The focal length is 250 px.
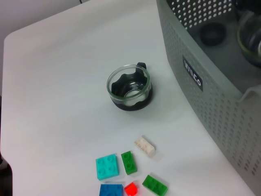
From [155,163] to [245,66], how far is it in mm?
229

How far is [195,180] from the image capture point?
1.113ft

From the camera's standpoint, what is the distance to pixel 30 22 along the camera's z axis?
2.422ft

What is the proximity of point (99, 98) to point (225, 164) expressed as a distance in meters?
0.25

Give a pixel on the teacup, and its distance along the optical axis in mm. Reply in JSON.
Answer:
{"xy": [129, 88], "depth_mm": 447}

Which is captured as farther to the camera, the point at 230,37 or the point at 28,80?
the point at 28,80

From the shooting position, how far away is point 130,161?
0.37 metres

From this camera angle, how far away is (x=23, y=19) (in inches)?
28.65

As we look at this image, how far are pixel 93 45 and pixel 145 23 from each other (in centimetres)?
13.2

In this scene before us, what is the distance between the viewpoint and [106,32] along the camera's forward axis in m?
0.59

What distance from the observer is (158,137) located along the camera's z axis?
39.1 centimetres

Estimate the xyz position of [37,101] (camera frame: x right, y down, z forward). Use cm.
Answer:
(-19.3, 0.5, 50.3)

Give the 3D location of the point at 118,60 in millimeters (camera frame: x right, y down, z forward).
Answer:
(-30, -81, 521)

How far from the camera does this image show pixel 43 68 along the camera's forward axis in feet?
1.85

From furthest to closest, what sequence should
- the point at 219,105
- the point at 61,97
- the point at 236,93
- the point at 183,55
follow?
1. the point at 61,97
2. the point at 183,55
3. the point at 219,105
4. the point at 236,93

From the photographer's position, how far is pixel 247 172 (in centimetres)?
29.2

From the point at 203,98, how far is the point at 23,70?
437 mm

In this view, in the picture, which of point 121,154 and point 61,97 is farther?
point 61,97
